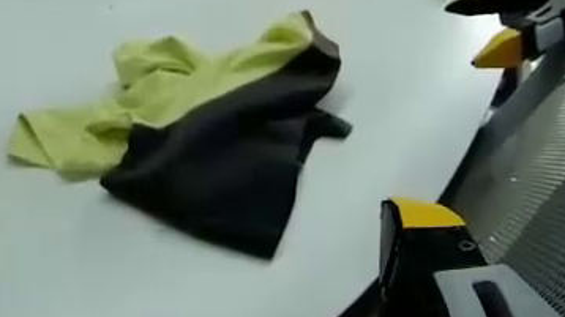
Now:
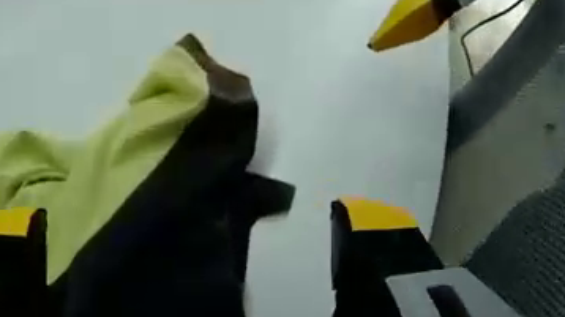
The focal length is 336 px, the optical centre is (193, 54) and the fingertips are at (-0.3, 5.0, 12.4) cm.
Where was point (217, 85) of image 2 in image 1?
[318, 40]
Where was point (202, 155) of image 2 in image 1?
[296, 78]
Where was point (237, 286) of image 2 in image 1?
[296, 166]
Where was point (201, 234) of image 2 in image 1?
[280, 125]
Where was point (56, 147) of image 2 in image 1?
[191, 52]
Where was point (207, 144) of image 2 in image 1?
[301, 73]
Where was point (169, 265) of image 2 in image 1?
[253, 136]
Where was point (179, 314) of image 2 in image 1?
[250, 168]
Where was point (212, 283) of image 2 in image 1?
[279, 159]
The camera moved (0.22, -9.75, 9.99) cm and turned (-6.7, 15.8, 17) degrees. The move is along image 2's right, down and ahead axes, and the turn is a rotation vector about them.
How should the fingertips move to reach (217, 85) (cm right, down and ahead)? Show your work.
Same point in image 1: (318, 40)
Lens distortion: small
Without the rotation = (318, 40) rotated by (6.7, -15.8, -17) degrees = (208, -19)
Disparity in y = -19 - 85 = -104 px
Pixels from centre = -19 - 54 = -73 px
Depth = (focal length * move down - pixels from centre * move ahead) / disparity = (336 * (-9.75) - (-73) * 9.99) / (-104) = (-3276 - (-729.27)) / (-104) = -2546.73 / (-104) = 24.5 cm
Right of the camera = (x - centre x) * depth / focal length = (217 - 193) * 24.5 / 336 = 1.8 cm
Down from the camera = (y - centre y) * depth / focal length = (85 - 54) * 24.5 / 336 = 2.3 cm
From the fingertips = (right, down, depth) - fingertips = (1.8, 2.3, 24.5) - (-0.3, 5.0, 12.4) = (2.1, -2.7, 12.1) cm
Would the fingertips close on that exact spot? no
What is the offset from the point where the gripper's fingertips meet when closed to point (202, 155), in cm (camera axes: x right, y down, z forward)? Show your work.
Same point in image 1: (296, 78)
Lens distortion: small
Without the rotation = (296, 78) rotated by (6.7, -15.8, -17) degrees = (198, 22)
Disparity in y = 22 - 155 = -133 px
Pixels from centre = 22 - 54 = -32 px
Depth = (focal length * move down - pixels from centre * move ahead) / disparity = (336 * (-9.75) - (-32) * 9.99) / (-133) = (-3276 - (-319.68)) / (-133) = -2956.32 / (-133) = 22.2 cm
Right of the camera ~ 0.6 cm
Down from the camera ~ 6.9 cm
From the fingertips = (right, down, depth) - fingertips = (0.6, 6.9, 22.2) - (-0.3, 5.0, 12.4) = (0.9, 1.9, 9.8) cm
Would the fingertips close on that exact spot? no
